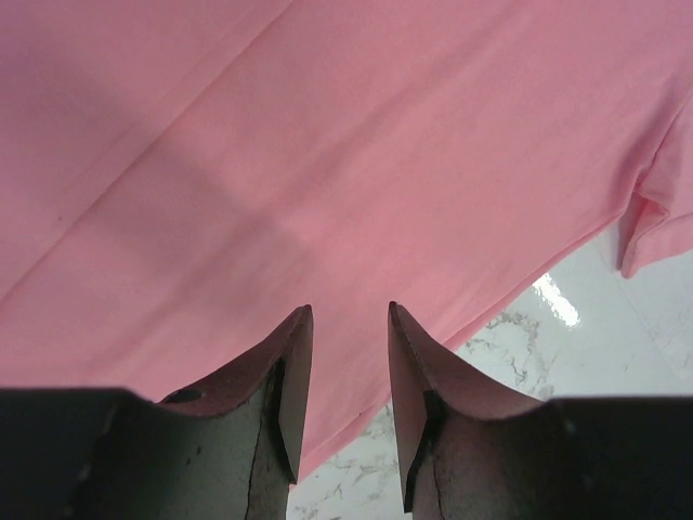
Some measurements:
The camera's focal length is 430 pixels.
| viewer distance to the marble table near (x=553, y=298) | 247 millimeters |
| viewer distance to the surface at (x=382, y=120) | 172 millimeters |
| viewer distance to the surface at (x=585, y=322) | 265 millimeters |
